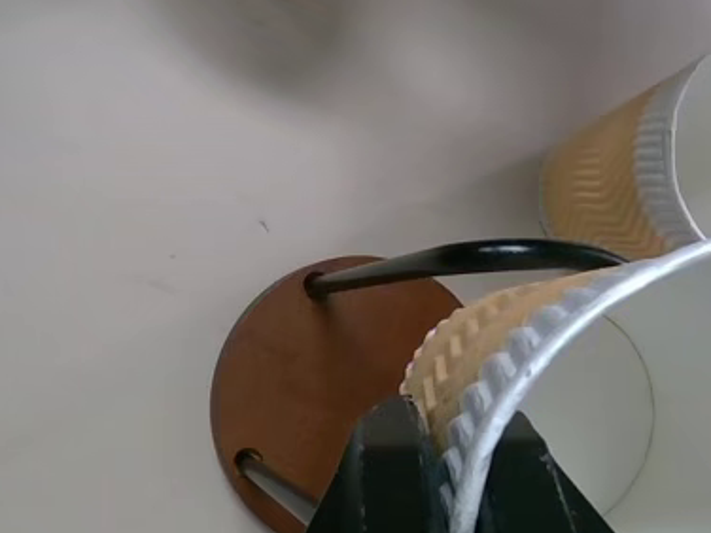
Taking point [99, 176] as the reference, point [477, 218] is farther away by five centimetres.
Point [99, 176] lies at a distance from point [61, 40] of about four centimetres.
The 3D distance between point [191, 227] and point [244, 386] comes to six centimetres.
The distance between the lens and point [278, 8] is twenty-seven centimetres.
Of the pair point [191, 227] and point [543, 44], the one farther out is point [543, 44].
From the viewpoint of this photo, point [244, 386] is twenty-four centimetres away.
